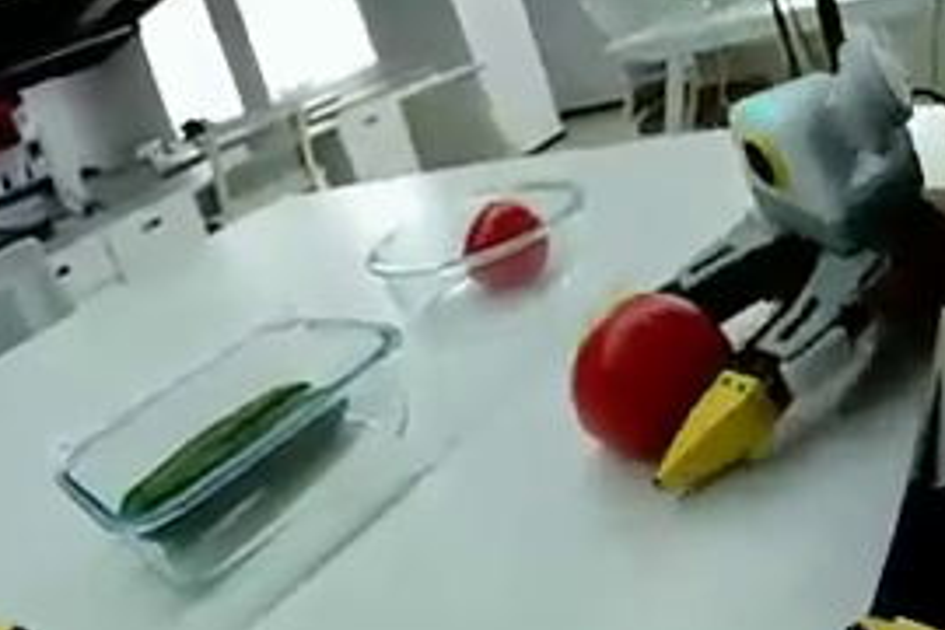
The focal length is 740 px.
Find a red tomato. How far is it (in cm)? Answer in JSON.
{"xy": [656, 351], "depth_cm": 29.4}
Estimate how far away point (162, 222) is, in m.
2.57
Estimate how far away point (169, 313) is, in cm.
89.4
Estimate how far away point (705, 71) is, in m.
2.37
